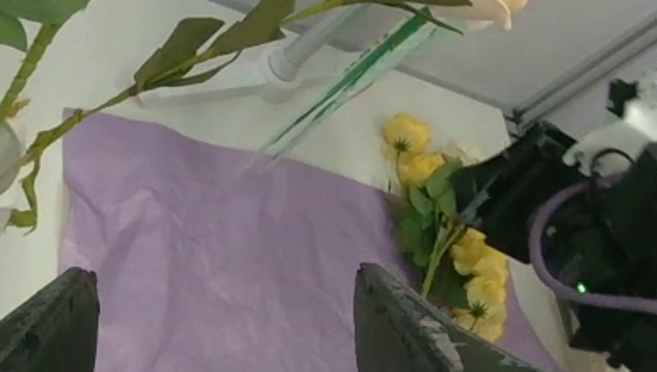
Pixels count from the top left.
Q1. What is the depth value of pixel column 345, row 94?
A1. ~55.0 centimetres

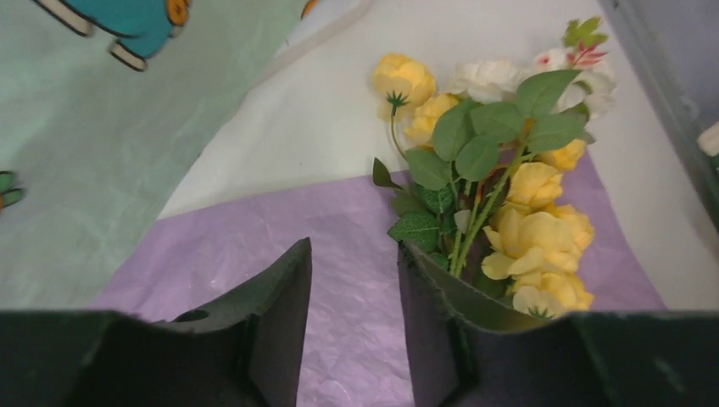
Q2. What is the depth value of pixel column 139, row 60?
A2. ~16.9 centimetres

